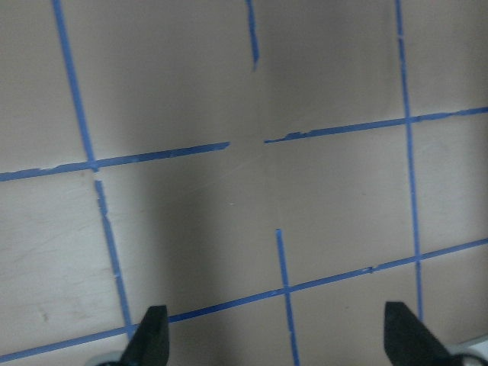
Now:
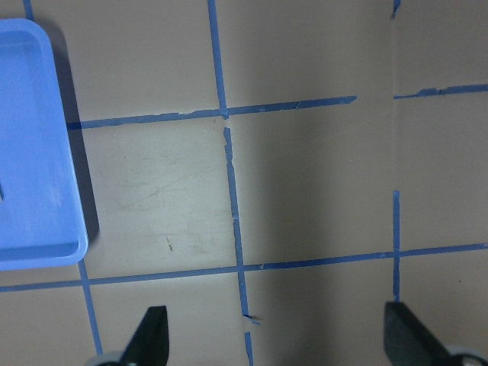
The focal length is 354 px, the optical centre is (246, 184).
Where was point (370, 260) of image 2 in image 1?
[262, 300]
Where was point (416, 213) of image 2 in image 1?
[299, 248]
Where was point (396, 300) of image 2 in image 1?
[293, 336]
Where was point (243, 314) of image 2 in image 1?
out of view
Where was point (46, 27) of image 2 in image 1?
out of view
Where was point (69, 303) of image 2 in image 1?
out of view
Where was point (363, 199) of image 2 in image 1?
[248, 241]
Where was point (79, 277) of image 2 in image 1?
out of view
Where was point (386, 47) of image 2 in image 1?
[251, 96]
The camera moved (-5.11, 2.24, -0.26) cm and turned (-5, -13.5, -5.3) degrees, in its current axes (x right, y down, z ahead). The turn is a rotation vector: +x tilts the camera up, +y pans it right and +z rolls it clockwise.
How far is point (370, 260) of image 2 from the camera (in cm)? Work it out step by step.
Same point in image 1: (262, 300)
Lens distortion: small
Corrected for the turn = (262, 300) rotated by (5, 13.5, 5.3) degrees = (337, 275)
Shift in x = 337 - 370 = -33 px
Pixels from centre = 337 - 246 = 91 px
Depth = (focal length * move right - pixels from centre * move ahead) / shift = (354 * (-5.11) - 91 * (-0.26)) / (-33) = (-1808.94 - (-23.66)) / (-33) = -1785.28 / (-33) = 54.1 cm
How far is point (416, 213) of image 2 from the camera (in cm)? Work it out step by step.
Same point in image 1: (299, 248)
Lens distortion: small
Corrected for the turn = (299, 248) rotated by (5, 13.5, 5.3) degrees = (383, 228)
Shift in x = 383 - 416 = -33 px
Pixels from centre = 383 - 246 = 137 px
Depth = (focal length * move right - pixels from centre * move ahead) / shift = (354 * (-5.11) - 137 * (-0.26)) / (-33) = (-1808.94 - (-35.62)) / (-33) = -1773.32 / (-33) = 53.7 cm
